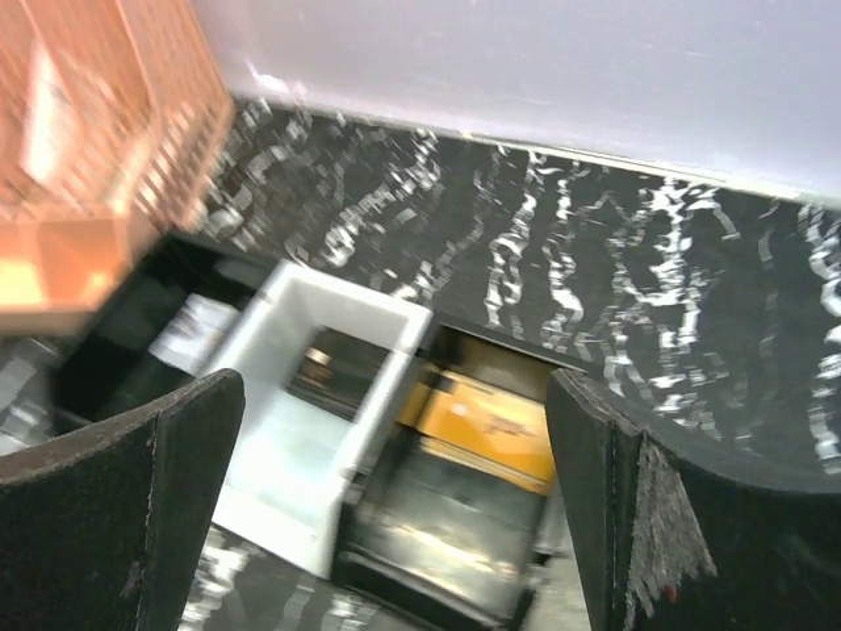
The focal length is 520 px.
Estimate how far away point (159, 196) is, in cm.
47.2
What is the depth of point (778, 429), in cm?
37.4
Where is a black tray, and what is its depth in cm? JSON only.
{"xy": [107, 373], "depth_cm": 40.5}
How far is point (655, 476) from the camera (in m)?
0.084
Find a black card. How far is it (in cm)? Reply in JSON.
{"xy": [337, 371], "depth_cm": 41.4}
